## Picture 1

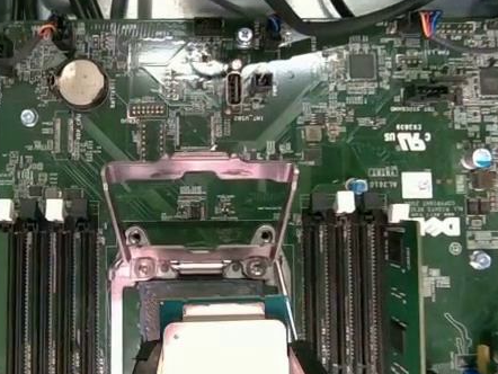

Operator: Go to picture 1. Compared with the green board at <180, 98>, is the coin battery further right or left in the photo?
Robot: left
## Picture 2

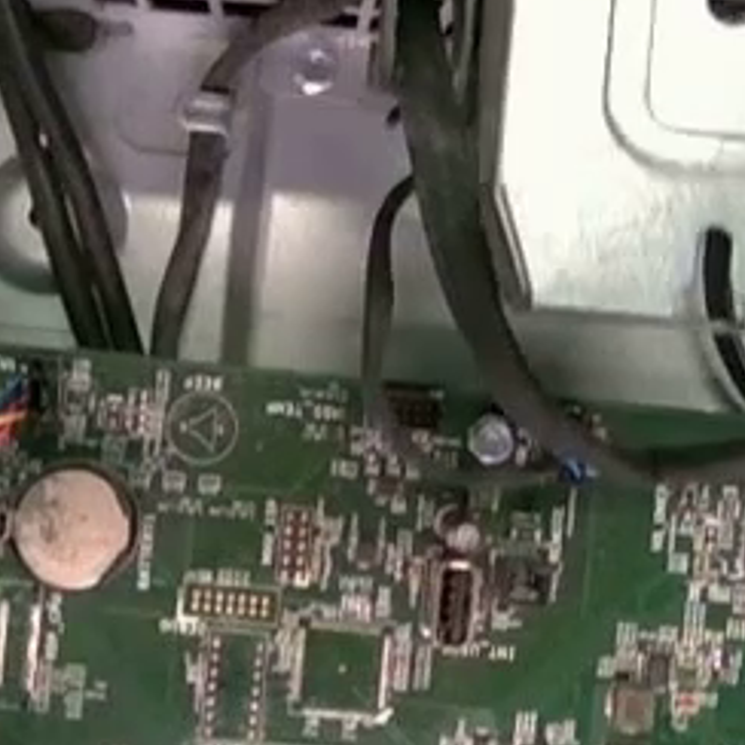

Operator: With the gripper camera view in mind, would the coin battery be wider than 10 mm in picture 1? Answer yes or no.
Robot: yes
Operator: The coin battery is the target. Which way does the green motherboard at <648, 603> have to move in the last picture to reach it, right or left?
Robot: left
